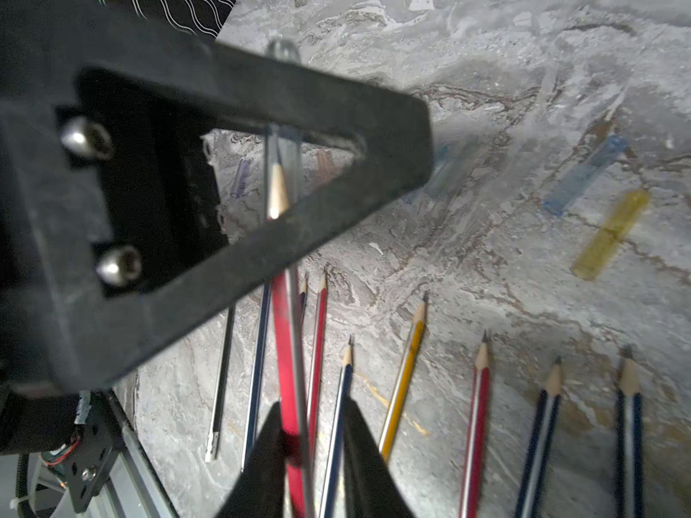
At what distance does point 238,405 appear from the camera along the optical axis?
0.768 feet

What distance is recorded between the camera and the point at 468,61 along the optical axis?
0.246m

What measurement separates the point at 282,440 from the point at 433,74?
0.283m

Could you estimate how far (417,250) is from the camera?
0.687 feet

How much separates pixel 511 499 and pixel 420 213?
15.6 centimetres

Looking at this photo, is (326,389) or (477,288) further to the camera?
(326,389)

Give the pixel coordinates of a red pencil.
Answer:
(287, 341)

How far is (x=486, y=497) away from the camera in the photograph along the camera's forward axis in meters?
0.149

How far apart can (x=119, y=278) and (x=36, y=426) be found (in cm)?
38.9

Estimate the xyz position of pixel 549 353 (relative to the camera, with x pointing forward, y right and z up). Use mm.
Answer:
(158, 101, -44)

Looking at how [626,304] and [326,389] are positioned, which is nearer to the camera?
[626,304]

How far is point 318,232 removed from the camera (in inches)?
2.44

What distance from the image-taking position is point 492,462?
152 mm

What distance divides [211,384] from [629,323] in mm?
286

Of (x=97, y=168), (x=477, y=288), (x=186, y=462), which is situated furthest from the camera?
(x=186, y=462)

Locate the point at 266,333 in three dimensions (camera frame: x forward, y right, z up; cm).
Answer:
(24.5, -6.9, -5.9)

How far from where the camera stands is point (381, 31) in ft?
1.033

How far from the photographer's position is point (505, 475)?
149 mm
